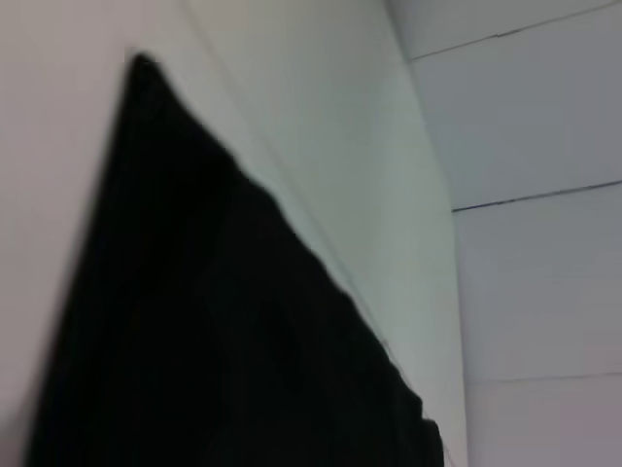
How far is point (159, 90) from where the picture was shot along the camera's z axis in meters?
0.281

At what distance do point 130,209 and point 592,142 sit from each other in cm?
105.8

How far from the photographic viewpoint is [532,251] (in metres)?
1.144

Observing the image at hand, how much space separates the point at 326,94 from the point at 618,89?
2.306 feet

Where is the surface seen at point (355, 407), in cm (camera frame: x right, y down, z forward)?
(4.0, 13.5, 47.1)

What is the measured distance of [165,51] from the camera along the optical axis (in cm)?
30.4

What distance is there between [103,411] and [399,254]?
560mm

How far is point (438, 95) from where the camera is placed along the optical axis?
1055 millimetres

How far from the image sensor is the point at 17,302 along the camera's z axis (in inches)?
7.57

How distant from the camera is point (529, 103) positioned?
105.2cm

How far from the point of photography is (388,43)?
0.887 meters

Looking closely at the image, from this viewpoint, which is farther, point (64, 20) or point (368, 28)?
point (368, 28)

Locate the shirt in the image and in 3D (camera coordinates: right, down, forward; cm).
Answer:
(215, 341), at (-4.3, 5.0, 28.7)

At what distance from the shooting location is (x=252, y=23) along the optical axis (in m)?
0.415

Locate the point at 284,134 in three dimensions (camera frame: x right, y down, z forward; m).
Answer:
(-0.015, -0.075, 0.434)

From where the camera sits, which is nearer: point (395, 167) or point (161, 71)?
point (161, 71)

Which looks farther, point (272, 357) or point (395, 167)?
point (395, 167)

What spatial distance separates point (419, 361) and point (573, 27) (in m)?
0.594
